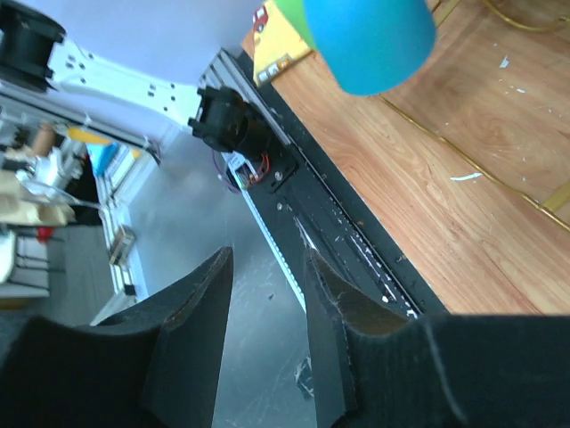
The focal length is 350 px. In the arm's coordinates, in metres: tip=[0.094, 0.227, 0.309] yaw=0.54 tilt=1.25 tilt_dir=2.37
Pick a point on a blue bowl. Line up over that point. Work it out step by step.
Blue bowl: at (370, 40)
Where the gripper would land: (450, 292)
Gap right in the image ≈ 0.027 m (measured parallel to the ground, though from here the point appears left of the landing spot)
Gap up in the image ≈ 0.150 m
Image right, in the arm's axes = (cos(yaw), sin(yaw)) = (cos(0.54), sin(0.54)) = (0.858, 0.514)
Image up, in the arm's axes = (-sin(yaw), cos(yaw)) = (-0.514, 0.858)
Move = gap right × image right + gap up × image up = 0.027 × (0.858, 0.514) + 0.150 × (-0.514, 0.858) = (-0.054, 0.143) m
New position = tip + move = (0.094, 0.227) + (-0.054, 0.143) = (0.040, 0.370) m
Length of the move = √((-0.054)² + 0.143²) = 0.153 m
Lined up to begin with (within 0.02 m)? 0.153 ≥ 0.02, so no
